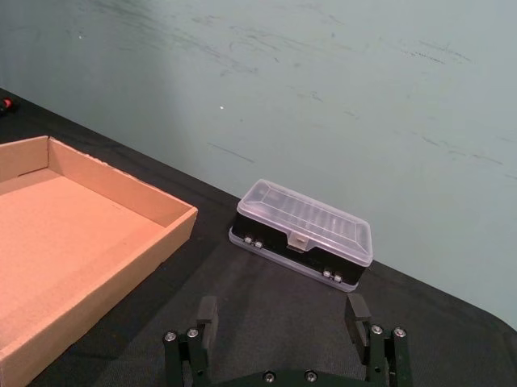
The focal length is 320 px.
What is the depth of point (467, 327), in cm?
36.2
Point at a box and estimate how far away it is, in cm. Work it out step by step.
Location: (296, 231)
Endpoints: (238, 206), (370, 262)
Size in the image = sqrt((370 - 238)**2 + (262 - 206)**2) = 143 px
True size ~ 15.0 cm
Distance from the camera = focal length * true size / size in the image = 320 * 15.0 / 143 = 33.6 cm
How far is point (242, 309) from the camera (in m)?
0.282
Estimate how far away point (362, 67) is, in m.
0.579
